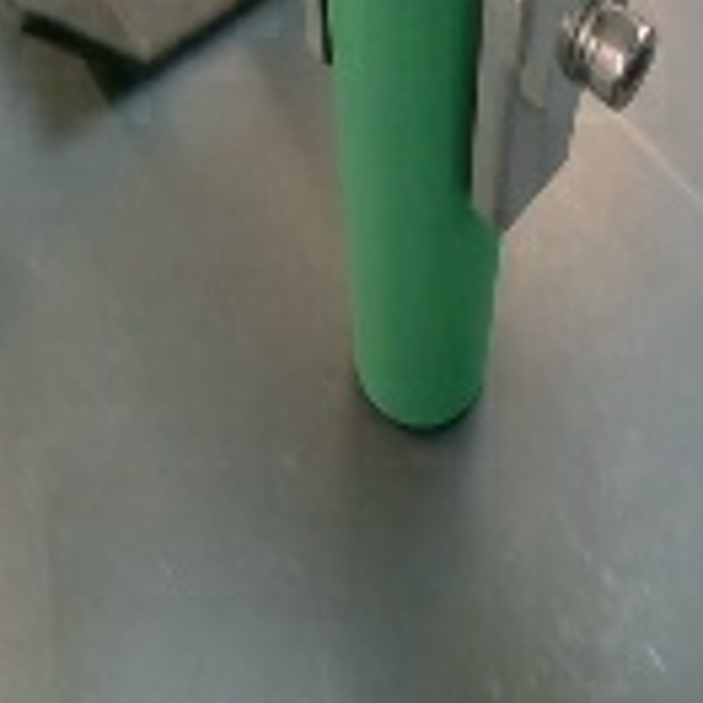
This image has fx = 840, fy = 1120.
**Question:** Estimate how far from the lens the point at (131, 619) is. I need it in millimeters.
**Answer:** Close to 187 mm.

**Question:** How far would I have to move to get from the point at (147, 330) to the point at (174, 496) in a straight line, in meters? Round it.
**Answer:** Somewhere around 0.04 m.

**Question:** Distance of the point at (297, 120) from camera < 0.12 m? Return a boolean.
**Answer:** false

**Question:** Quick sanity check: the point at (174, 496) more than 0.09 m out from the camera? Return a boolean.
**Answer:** true

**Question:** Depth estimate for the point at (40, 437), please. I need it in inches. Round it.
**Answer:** 8 in or so.

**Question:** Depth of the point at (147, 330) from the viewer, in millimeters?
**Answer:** About 215 mm from the camera.

